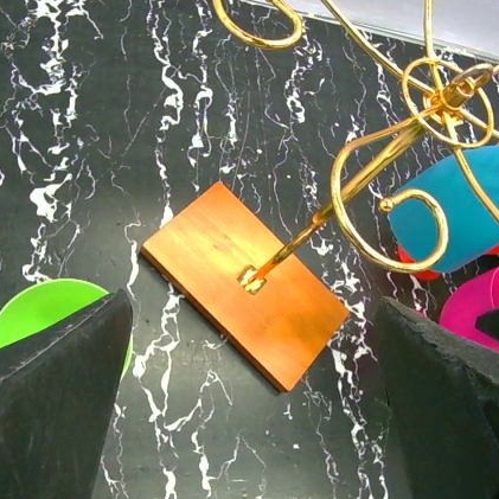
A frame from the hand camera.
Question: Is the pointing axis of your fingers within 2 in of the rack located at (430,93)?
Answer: no

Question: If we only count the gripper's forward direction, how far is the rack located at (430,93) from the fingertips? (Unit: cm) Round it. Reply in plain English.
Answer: Measured along the approach axis, the fingertips are short of the rack located at (430,93) by 14 cm.

